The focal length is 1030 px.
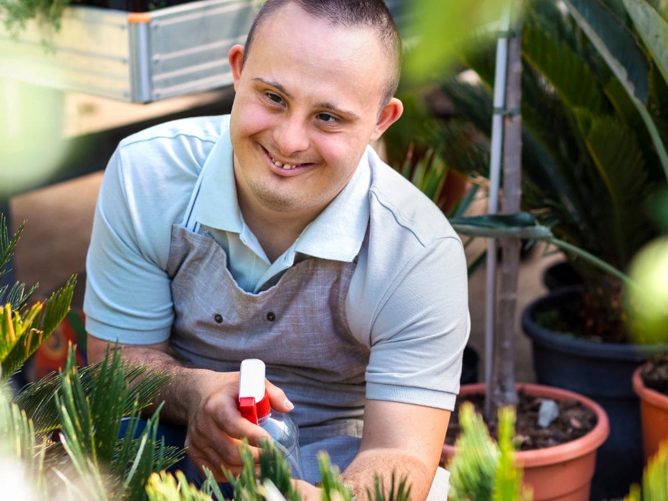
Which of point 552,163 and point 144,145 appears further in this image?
point 552,163

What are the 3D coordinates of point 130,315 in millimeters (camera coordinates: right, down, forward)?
(-332, 106, 1673)

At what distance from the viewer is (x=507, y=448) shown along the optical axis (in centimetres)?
63

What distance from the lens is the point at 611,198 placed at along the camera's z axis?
8.78ft

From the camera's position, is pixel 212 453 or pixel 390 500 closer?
pixel 390 500

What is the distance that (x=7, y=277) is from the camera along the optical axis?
2.39 m

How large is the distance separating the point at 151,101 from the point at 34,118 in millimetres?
1640

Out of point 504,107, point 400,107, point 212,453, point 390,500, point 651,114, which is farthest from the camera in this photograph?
point 651,114

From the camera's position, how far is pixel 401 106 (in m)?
1.69

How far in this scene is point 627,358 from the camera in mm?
2559

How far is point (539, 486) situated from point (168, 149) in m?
1.03

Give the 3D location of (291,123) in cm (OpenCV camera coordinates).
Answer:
(-6, -19, 153)

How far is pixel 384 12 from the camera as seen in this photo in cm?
160

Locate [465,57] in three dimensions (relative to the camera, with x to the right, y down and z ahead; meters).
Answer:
(0.30, -0.44, 2.38)

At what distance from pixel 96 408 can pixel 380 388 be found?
2.47 ft

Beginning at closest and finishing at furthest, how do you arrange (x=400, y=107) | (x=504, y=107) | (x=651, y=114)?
(x=400, y=107) → (x=504, y=107) → (x=651, y=114)

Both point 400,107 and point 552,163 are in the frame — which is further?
point 552,163

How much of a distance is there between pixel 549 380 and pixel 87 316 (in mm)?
1403

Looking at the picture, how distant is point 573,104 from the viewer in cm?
244

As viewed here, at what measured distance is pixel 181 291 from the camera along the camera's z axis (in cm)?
171

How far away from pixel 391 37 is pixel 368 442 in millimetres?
620

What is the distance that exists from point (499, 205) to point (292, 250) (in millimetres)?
900

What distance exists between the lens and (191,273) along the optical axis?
5.56ft
